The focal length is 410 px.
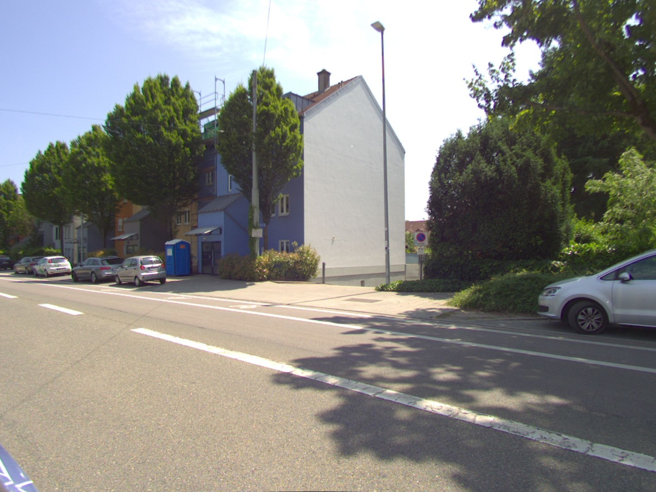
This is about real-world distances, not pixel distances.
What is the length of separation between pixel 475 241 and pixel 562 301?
758cm

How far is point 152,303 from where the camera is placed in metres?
12.9

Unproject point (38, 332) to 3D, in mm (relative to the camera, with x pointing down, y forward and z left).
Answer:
(1580, 7494, 5411)

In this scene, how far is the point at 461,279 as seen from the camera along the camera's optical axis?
1602 centimetres

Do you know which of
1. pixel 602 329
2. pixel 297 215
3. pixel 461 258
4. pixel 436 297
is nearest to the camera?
pixel 602 329

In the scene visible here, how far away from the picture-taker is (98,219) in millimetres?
35946

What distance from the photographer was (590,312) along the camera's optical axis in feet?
25.9

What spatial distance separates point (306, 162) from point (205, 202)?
32.5 ft

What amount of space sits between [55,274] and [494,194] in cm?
3079

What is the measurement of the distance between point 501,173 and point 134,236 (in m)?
28.0

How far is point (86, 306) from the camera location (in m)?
11.5

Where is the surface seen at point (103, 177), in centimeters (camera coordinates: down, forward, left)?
(-563, 3390, 1891)

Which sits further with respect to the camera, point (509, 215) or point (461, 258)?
point (461, 258)

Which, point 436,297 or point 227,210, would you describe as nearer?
point 436,297

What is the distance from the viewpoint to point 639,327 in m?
7.76

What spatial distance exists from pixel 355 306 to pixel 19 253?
47861mm

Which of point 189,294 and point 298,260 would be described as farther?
point 298,260

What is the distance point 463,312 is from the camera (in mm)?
10738

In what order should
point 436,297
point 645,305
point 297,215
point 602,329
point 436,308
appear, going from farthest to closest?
point 297,215
point 436,297
point 436,308
point 602,329
point 645,305

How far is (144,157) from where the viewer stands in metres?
27.5

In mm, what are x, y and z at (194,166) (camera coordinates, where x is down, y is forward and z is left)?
(-5403, 28419, 9397)

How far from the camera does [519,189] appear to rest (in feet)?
46.7

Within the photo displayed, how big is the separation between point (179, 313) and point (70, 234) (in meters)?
45.6
